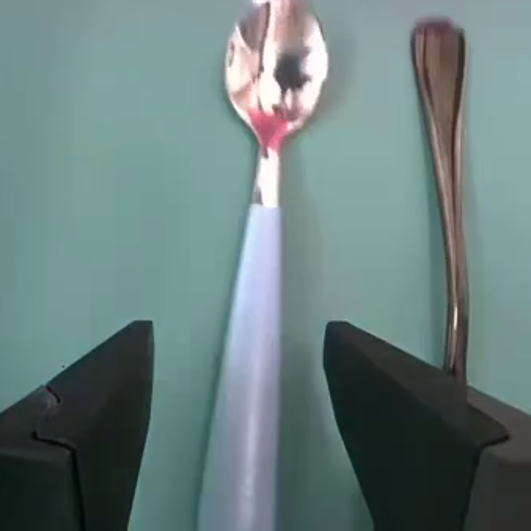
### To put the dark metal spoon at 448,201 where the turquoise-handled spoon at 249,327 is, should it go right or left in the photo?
left

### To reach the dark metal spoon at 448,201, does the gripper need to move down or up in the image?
up

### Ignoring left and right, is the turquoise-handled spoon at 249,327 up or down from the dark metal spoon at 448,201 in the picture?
down

